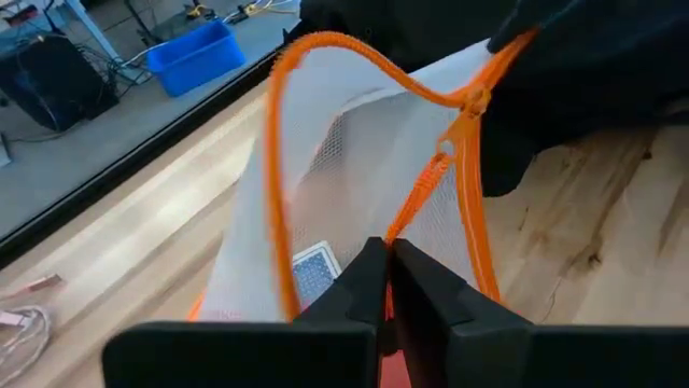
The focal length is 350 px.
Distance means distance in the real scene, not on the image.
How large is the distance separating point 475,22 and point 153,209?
0.356 m

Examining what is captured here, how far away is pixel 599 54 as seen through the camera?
0.200 metres

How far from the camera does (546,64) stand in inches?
8.38

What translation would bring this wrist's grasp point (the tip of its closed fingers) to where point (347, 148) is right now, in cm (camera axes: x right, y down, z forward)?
(-1.0, -3.8, 2.5)

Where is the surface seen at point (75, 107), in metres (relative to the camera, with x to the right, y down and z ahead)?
(-1.953, -0.649, 2.476)

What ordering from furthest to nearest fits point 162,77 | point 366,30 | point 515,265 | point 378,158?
point 162,77 > point 366,30 > point 515,265 > point 378,158

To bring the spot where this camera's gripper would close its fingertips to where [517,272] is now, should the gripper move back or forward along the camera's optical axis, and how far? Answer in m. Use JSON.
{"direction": "forward", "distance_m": 0.118}

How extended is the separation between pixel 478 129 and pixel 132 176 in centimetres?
42.7

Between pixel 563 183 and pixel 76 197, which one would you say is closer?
pixel 563 183

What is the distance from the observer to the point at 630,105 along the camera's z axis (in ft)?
0.729

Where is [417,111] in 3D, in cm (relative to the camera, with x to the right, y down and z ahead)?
(2.6, -3.3, 13.2)

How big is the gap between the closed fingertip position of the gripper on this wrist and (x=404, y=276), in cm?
3.2

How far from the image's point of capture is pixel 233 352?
34 millimetres

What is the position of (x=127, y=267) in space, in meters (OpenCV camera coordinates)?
(-0.205, 0.065, 0.321)

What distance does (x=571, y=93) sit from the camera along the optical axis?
21.7 cm

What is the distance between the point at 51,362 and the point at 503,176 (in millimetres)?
368

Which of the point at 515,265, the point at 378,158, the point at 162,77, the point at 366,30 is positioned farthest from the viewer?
the point at 162,77

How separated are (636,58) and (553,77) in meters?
0.041

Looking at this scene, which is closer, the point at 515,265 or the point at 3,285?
the point at 515,265

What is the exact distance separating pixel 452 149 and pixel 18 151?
333.1cm

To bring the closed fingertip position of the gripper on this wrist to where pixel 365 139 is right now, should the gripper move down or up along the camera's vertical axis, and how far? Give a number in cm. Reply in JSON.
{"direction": "up", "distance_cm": 4.1}

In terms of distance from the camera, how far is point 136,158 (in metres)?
0.424

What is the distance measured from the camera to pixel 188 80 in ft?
7.796

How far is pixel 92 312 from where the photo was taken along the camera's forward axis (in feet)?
0.969

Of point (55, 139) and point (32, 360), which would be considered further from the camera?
point (55, 139)

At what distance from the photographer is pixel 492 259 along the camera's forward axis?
23.8cm

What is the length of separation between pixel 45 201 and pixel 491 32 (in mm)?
2442
